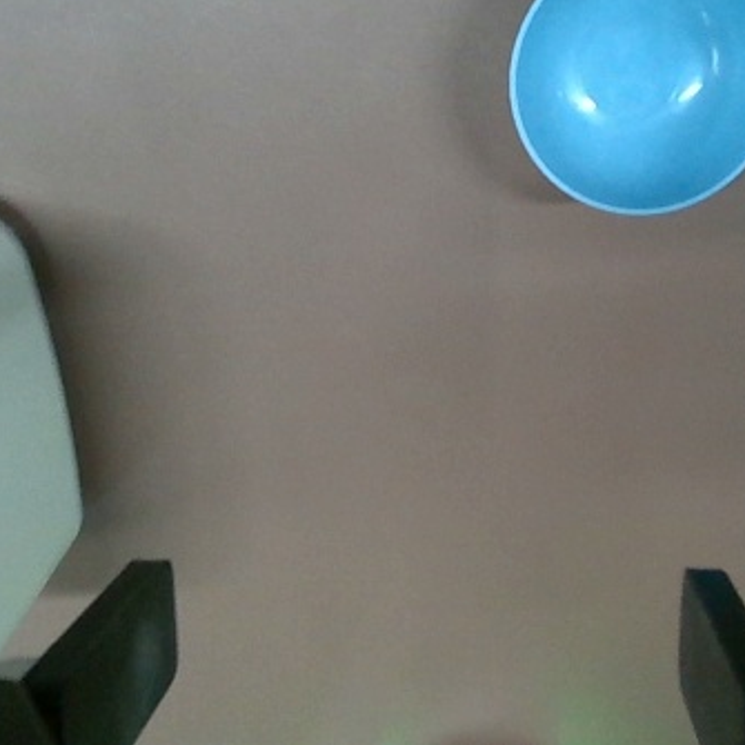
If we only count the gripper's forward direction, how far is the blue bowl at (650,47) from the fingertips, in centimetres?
31.2
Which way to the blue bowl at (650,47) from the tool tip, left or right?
right
